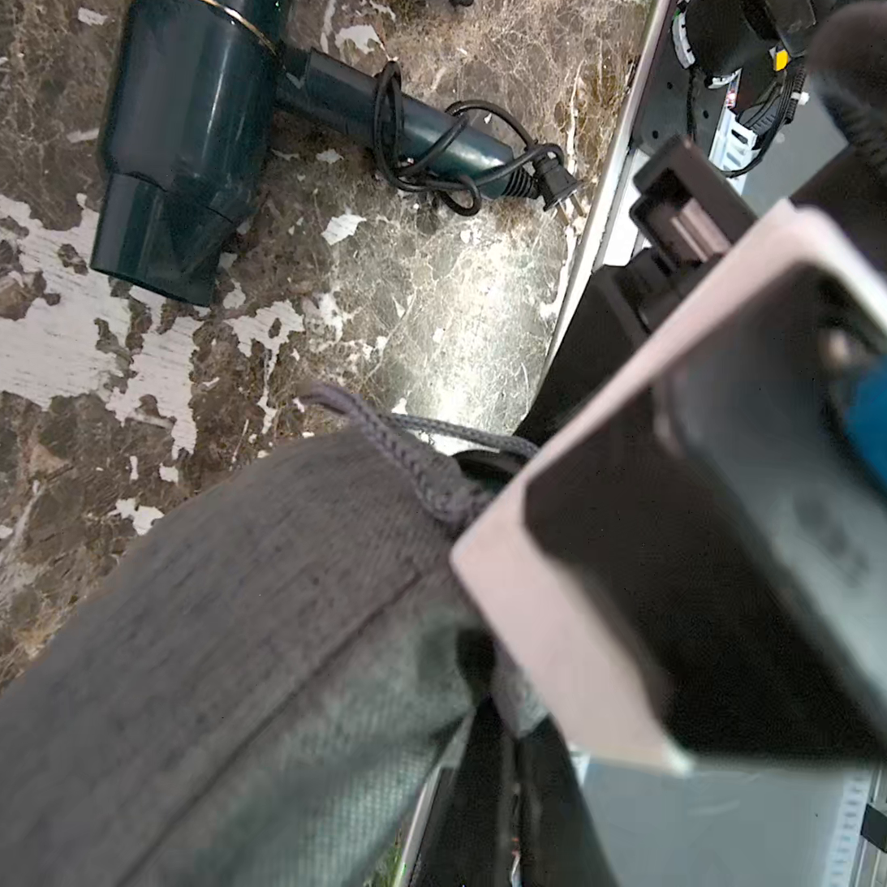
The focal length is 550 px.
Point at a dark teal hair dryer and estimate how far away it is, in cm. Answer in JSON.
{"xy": [209, 70], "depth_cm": 23.9}
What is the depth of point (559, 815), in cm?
6.3
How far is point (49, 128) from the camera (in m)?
0.265
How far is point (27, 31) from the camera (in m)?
0.260
